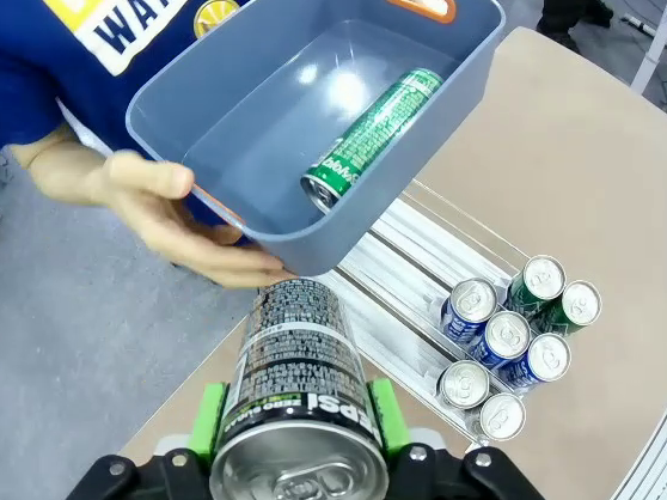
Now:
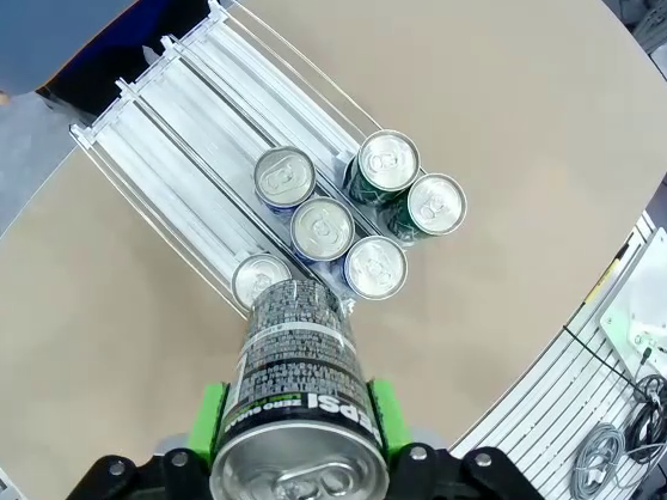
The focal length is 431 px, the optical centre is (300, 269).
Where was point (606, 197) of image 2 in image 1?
out of view
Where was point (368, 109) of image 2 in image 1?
[506, 244]
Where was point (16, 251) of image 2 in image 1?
[213, 384]
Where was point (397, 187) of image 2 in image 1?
[552, 296]
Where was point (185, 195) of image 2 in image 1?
[374, 329]
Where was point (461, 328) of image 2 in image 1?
[602, 405]
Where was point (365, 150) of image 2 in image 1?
[527, 271]
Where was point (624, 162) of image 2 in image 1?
out of view
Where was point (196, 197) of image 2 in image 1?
[383, 330]
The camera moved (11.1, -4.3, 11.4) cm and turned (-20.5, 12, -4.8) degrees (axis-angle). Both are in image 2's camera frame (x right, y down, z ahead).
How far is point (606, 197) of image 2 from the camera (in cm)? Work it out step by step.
Same point in image 1: out of view, so can't triangulate
Estimated depth ≈ 48.7 cm
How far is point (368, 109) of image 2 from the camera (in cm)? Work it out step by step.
Same point in image 1: (506, 244)
Lens distortion: too large to triangulate
Estimated depth ≈ 48.2 cm
